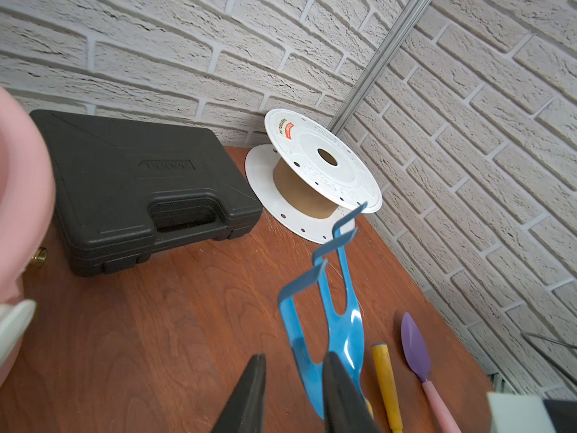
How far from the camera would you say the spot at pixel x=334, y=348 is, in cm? about 15.1 centimeters
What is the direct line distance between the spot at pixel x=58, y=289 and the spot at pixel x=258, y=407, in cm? about 26.9 centimeters
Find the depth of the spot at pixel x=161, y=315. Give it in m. about 0.271 meters
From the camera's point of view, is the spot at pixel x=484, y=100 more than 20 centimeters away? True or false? true
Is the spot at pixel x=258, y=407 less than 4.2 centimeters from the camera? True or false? false
